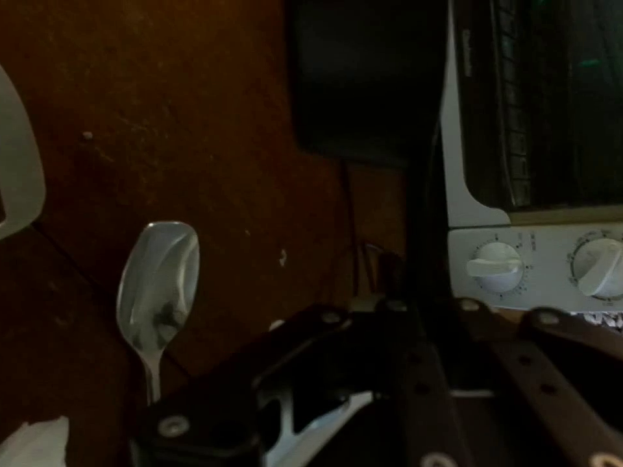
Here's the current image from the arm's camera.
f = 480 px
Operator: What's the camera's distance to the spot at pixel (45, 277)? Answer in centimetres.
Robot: 20.2
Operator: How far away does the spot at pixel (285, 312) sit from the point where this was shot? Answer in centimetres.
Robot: 29.7
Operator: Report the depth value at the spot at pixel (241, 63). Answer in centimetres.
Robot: 28.3
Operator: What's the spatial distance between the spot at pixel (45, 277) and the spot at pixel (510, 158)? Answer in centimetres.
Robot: 32.7
